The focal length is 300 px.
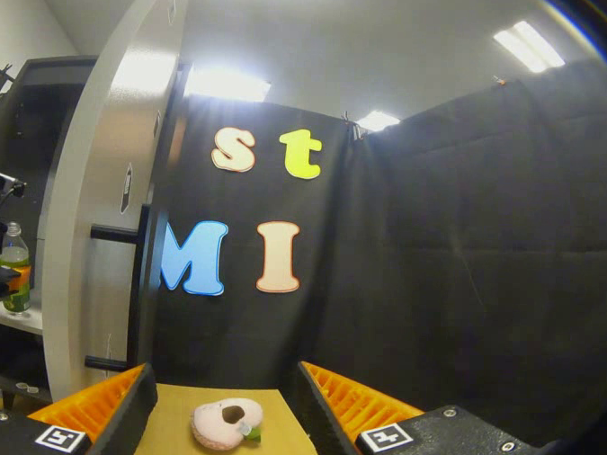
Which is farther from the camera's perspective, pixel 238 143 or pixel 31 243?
pixel 238 143

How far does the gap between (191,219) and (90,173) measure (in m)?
0.844

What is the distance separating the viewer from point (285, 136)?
1.256 meters

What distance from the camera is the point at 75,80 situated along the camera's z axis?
0.350m

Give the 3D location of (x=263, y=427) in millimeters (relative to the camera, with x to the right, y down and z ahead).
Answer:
(-59, 570, 559)

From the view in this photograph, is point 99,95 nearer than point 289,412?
Yes

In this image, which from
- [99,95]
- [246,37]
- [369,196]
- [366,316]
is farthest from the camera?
[246,37]

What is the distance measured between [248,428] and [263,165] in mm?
1020

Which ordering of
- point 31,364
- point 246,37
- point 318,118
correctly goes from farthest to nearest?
point 246,37, point 318,118, point 31,364

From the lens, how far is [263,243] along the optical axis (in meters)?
0.974

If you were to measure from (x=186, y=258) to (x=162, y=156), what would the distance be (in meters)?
0.496

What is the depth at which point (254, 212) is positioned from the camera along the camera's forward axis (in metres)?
1.016

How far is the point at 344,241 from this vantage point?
1066 mm

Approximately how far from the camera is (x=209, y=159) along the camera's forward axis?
1.048m

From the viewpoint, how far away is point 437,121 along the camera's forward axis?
0.918 metres

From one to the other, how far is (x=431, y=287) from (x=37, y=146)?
1139 millimetres

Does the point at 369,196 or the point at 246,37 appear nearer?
the point at 369,196

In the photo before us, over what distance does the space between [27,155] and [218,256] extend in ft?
2.177

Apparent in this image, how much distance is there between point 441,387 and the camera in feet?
2.029

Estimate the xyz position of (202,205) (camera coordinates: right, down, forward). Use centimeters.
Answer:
(-34.6, -8.9, 94.9)

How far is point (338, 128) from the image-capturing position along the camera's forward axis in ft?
4.542

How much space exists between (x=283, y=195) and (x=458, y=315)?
0.773 metres

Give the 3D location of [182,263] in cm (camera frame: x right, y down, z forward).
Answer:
(-36.8, 12.5, 82.3)
